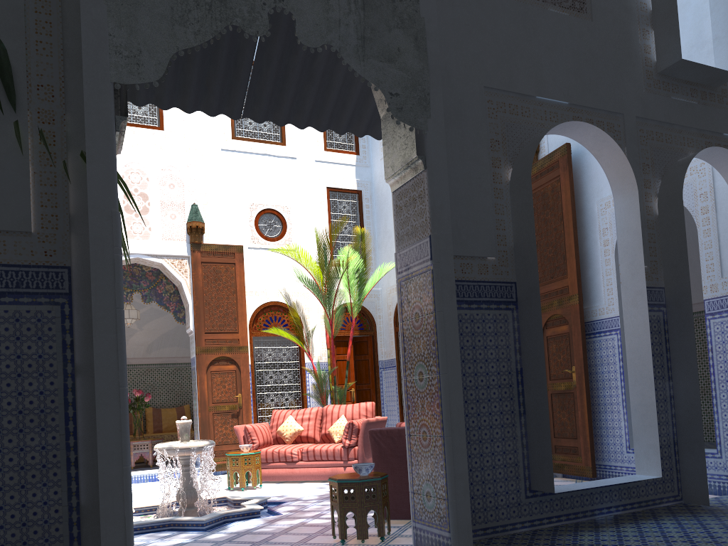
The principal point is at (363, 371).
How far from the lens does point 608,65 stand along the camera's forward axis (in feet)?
10.4

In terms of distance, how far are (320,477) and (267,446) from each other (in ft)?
2.35

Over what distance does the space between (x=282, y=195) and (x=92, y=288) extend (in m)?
5.80

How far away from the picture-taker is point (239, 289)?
6927 millimetres

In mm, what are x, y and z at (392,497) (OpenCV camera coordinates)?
(162, 710, 3513)

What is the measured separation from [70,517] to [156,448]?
2.21 meters

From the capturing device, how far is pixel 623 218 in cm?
306

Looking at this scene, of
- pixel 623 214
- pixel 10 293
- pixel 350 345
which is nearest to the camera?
pixel 10 293

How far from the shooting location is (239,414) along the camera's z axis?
684 centimetres

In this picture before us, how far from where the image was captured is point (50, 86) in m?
2.05

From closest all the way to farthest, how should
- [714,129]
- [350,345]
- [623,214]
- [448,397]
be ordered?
[448,397], [623,214], [714,129], [350,345]

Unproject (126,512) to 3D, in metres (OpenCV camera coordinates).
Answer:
(-0.68, 0.41, 1.79)

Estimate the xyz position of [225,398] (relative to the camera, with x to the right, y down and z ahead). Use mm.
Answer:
(-1515, 295, 6788)

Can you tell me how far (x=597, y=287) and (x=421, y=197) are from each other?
2667mm

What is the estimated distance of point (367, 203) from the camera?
306 inches

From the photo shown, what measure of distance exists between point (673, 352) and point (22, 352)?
2930 millimetres

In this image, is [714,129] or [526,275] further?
[714,129]

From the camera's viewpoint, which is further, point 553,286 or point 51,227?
point 553,286

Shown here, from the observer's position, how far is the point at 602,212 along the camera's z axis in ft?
14.7

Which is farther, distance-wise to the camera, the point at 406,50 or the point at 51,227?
the point at 406,50

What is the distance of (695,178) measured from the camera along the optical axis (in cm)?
383

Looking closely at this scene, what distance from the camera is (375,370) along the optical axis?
25.2 ft

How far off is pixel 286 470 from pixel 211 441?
1.53 meters
